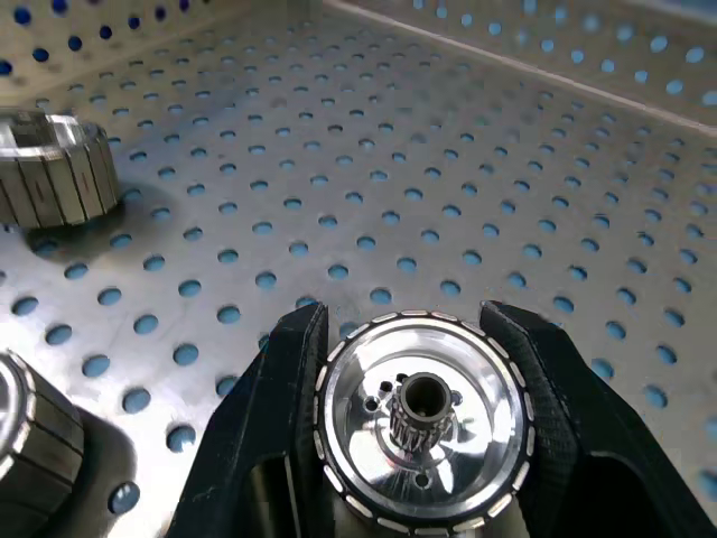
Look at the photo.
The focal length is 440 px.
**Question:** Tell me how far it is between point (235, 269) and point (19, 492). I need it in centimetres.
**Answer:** 8 cm

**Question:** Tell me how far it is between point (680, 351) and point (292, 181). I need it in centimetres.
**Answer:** 14 cm

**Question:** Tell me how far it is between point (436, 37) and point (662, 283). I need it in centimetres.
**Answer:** 18 cm

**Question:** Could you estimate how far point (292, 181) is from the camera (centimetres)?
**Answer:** 17 cm

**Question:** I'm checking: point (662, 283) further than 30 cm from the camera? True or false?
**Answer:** false

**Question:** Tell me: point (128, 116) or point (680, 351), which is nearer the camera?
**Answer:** point (680, 351)

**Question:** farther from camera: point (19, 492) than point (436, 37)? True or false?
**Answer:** false

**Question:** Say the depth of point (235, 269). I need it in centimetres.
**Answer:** 14 cm

